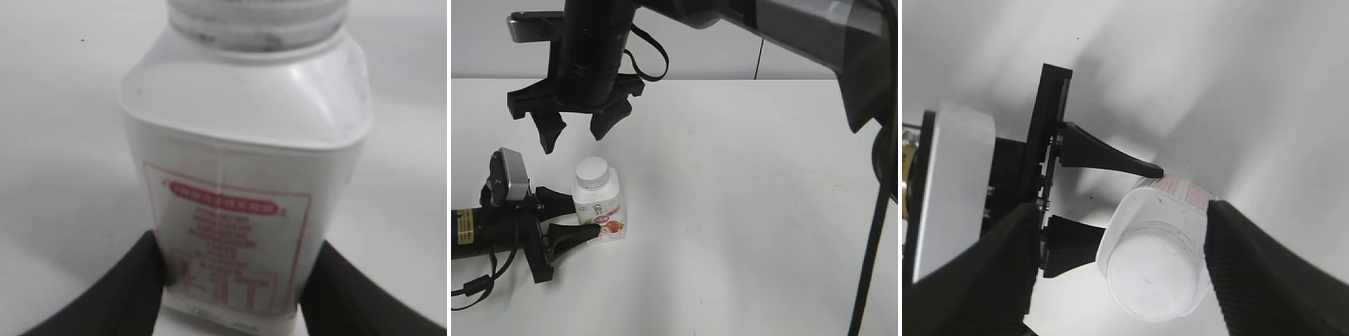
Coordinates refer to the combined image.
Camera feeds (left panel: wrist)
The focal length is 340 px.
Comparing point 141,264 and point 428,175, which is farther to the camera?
point 428,175

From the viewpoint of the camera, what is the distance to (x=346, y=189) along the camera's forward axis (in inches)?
7.01

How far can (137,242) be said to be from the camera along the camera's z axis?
0.107 meters

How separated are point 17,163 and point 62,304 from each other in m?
0.086

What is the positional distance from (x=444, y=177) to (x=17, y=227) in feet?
0.706

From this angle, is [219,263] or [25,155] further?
[25,155]

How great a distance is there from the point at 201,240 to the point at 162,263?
0.026m

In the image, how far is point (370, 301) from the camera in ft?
0.254

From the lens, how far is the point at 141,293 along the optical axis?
91mm

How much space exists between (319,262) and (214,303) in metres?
0.035

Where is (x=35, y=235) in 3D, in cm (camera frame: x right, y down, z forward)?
(-8.1, 3.4, 14.9)

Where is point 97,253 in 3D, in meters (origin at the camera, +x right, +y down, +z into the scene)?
(-0.053, 0.040, 0.145)

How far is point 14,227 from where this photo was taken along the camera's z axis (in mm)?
152

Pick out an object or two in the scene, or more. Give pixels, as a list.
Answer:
- bottle [240,181]

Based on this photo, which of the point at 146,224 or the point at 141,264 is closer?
the point at 141,264

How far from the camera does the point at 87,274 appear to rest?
138 millimetres

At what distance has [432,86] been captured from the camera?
0.260 m

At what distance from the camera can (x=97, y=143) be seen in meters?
0.195
